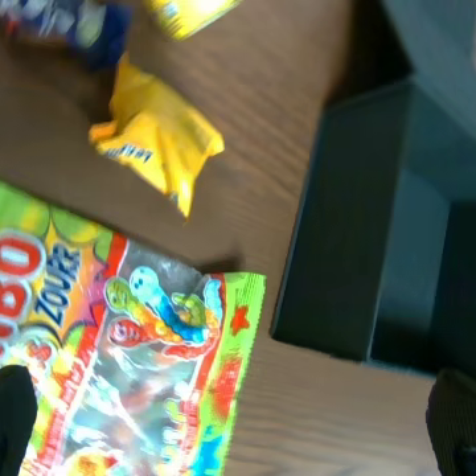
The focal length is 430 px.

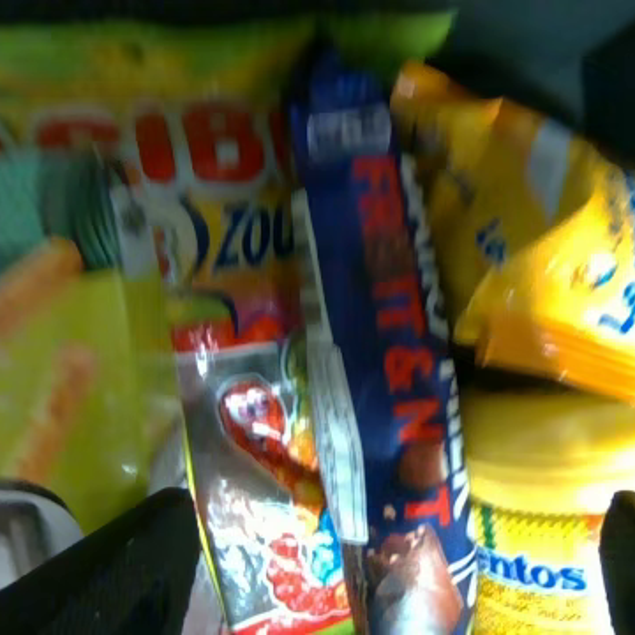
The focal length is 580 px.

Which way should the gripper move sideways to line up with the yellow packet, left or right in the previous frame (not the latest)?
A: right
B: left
B

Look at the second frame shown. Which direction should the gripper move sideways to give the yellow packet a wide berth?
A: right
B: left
B

